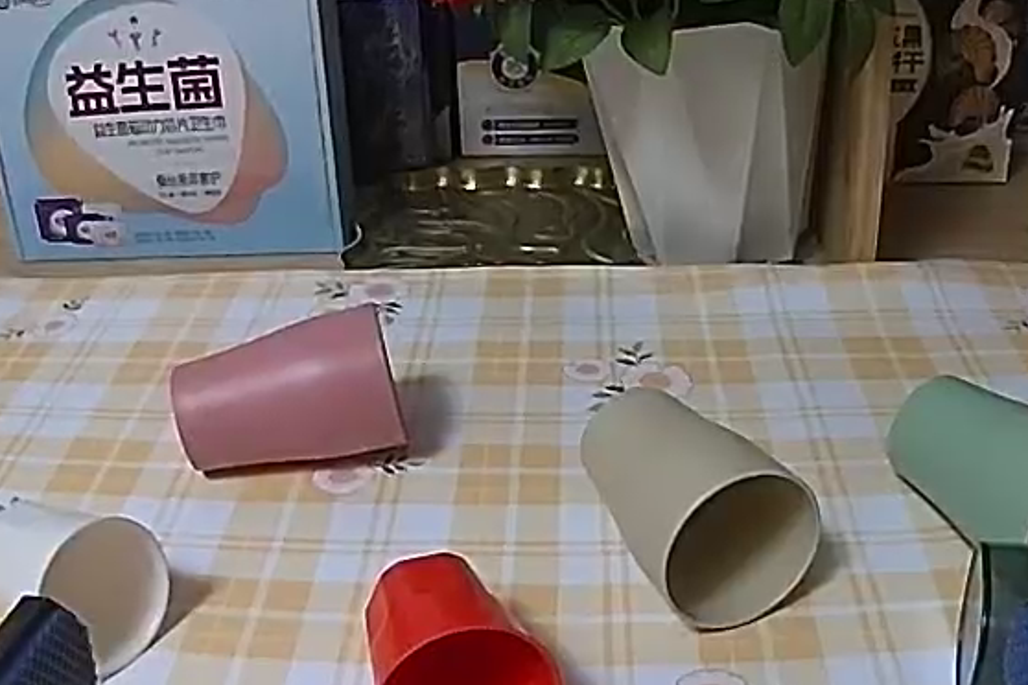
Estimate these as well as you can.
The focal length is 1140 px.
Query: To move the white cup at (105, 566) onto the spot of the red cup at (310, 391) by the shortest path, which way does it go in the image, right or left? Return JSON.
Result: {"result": "right"}
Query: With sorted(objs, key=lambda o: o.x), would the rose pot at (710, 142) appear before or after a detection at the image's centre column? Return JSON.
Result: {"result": "after"}
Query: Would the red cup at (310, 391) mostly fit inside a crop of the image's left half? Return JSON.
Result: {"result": "yes"}
